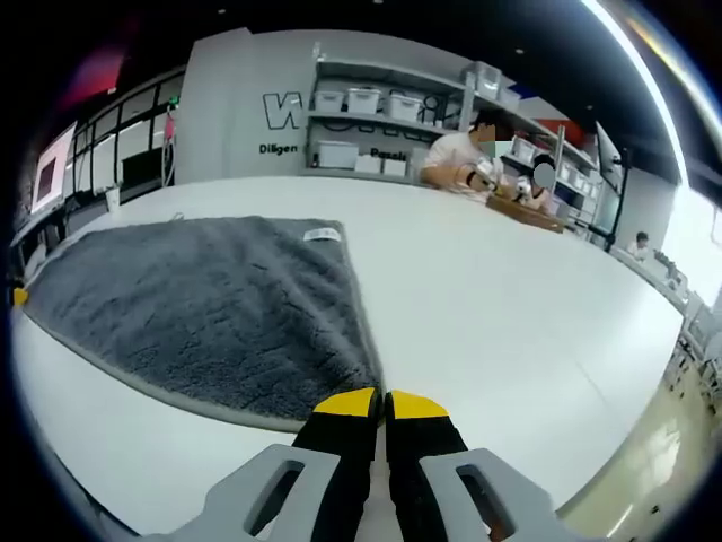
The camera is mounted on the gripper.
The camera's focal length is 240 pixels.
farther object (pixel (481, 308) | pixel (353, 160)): Pixel (353, 160).
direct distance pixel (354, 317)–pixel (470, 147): 134.7 centimeters.
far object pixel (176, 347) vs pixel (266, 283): Pixel (266, 283).
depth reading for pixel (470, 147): 111.8 centimeters.
